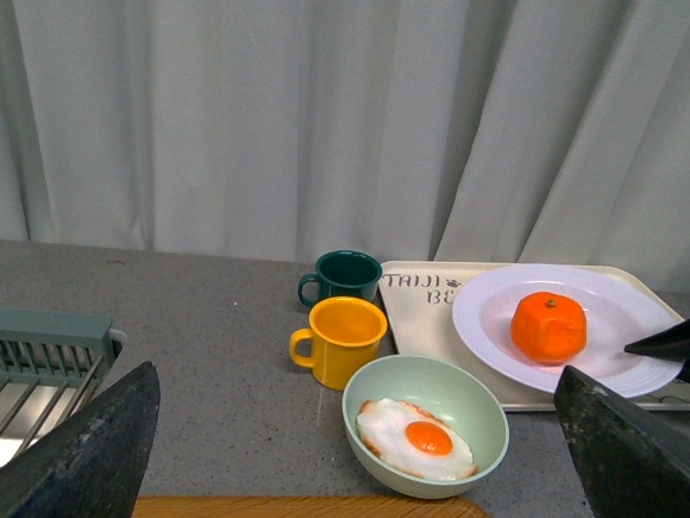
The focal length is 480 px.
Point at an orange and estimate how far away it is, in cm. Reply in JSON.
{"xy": [550, 320], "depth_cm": 49.4}
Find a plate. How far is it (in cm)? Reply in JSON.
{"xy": [621, 314], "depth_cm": 57.3}
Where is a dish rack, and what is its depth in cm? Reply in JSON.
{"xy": [13, 369], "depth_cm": 55.4}
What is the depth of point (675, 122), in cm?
56.5
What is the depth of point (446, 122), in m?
0.568
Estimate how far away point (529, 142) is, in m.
0.586
